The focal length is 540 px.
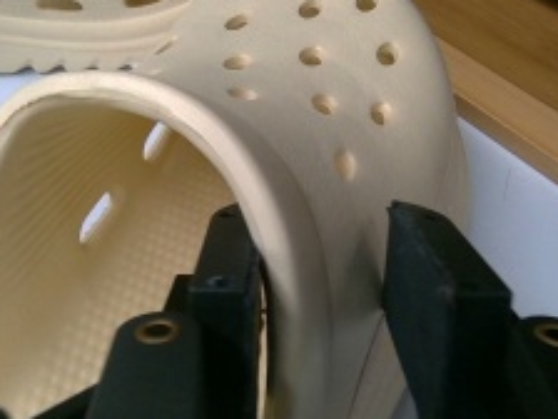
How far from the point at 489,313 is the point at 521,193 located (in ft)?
0.45

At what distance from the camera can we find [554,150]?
19.3cm

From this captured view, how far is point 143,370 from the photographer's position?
2.41 inches

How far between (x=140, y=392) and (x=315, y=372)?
31mm

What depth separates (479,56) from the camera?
0.740ft

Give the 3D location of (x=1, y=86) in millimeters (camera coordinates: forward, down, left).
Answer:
(243, -56, 126)

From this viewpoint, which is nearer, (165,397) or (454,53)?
(165,397)

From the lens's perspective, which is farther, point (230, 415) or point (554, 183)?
point (554, 183)

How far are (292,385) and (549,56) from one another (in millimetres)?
201

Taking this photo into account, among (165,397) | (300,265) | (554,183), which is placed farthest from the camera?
(554,183)

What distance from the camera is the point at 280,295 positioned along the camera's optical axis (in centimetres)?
7.9

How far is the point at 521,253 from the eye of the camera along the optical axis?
0.584ft

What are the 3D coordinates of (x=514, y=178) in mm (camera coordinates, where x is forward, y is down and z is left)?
(195, -11, -84)

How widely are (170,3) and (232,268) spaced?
176mm

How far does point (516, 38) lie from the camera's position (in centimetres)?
23.0

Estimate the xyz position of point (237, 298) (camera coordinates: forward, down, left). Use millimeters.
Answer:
(70, 11, 5)

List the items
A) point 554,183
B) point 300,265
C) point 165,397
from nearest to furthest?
point 165,397 → point 300,265 → point 554,183

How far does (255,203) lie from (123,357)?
1.12 inches

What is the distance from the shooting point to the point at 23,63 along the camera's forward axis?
0.24 meters

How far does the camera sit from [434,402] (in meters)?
0.07

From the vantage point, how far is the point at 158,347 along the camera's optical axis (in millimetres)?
65

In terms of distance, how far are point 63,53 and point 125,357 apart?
8.15 inches

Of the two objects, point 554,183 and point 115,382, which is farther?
point 554,183
